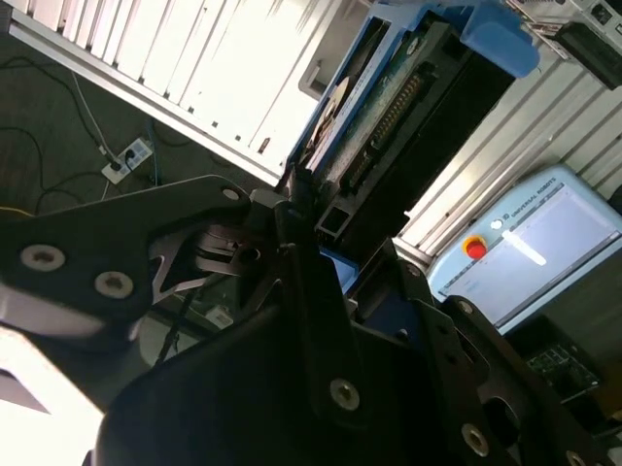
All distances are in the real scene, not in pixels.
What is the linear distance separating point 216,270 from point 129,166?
158.9 cm

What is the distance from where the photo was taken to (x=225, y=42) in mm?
531

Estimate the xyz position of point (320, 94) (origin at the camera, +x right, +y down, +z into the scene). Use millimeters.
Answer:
(15, -187, 527)

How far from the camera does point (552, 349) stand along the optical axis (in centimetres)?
184.8

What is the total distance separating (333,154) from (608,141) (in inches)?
24.54

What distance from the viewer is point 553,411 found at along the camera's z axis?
9.0cm

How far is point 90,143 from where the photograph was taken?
58.67 inches

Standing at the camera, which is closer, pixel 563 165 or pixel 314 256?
pixel 314 256

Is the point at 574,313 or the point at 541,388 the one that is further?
the point at 574,313

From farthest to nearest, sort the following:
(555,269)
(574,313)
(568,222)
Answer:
(574,313) → (555,269) → (568,222)

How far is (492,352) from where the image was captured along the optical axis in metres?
0.104

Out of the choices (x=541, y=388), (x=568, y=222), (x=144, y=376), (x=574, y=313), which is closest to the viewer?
(x=144, y=376)

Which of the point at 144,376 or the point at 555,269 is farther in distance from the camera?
the point at 555,269

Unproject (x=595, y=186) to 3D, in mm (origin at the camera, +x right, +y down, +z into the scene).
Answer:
(461, -72, 614)

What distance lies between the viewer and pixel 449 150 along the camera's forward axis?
113 mm

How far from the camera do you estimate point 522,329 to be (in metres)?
1.920

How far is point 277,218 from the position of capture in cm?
11.1

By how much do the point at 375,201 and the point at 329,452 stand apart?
3.06 inches

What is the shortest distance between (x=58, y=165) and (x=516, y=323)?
1.684 m

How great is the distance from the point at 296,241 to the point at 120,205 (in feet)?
0.141

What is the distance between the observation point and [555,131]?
0.571m

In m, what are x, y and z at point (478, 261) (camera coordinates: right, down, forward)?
(0.289, 0.052, 0.655)

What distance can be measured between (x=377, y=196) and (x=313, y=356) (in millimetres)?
65
